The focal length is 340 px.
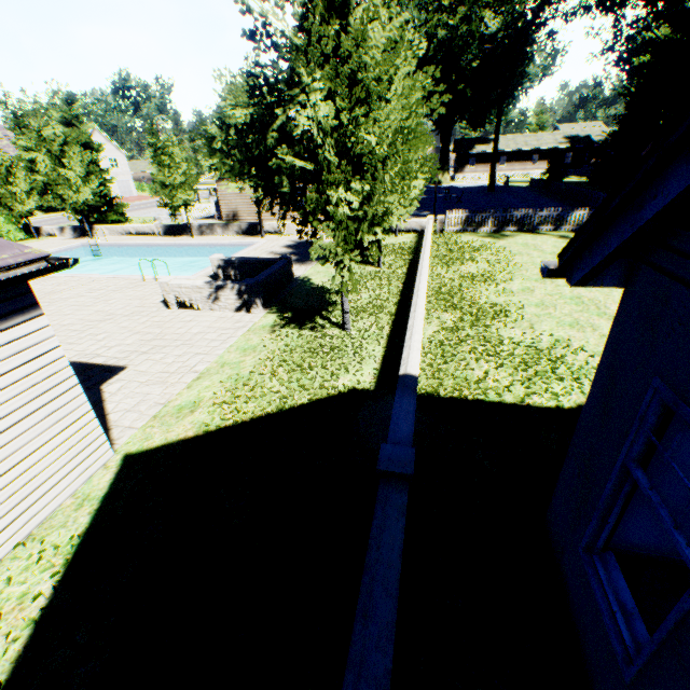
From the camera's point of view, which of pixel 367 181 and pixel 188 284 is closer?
pixel 367 181

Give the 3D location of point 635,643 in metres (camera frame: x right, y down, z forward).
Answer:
(2.32, 2.38, 2.75)

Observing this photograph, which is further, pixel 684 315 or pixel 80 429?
pixel 80 429

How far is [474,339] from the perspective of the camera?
9.06 metres

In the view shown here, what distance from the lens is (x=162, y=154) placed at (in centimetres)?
2197

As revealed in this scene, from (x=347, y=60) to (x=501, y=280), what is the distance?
923 centimetres

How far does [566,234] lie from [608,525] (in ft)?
68.4

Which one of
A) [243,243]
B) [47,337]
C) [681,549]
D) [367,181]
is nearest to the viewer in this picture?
[681,549]

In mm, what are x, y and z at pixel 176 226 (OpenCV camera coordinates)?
(-12548, -8779, 25656)

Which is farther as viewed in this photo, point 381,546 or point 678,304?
point 381,546

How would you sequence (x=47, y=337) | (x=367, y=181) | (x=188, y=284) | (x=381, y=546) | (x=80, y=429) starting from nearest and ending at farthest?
(x=381, y=546), (x=47, y=337), (x=80, y=429), (x=367, y=181), (x=188, y=284)

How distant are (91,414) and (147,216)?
1613 inches

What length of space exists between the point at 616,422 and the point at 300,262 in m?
15.6

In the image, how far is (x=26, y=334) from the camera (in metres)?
4.60

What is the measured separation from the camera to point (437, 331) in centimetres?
958

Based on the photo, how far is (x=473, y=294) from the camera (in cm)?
1187

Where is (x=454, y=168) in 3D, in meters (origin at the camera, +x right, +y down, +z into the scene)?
(21.13, -34.04, 66.62)

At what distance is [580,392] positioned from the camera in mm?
6902

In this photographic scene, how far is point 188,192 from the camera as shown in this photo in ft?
75.1

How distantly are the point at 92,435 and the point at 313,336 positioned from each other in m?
5.52

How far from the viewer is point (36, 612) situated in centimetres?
393

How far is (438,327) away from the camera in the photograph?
9734 millimetres

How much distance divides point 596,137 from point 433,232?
5878 centimetres
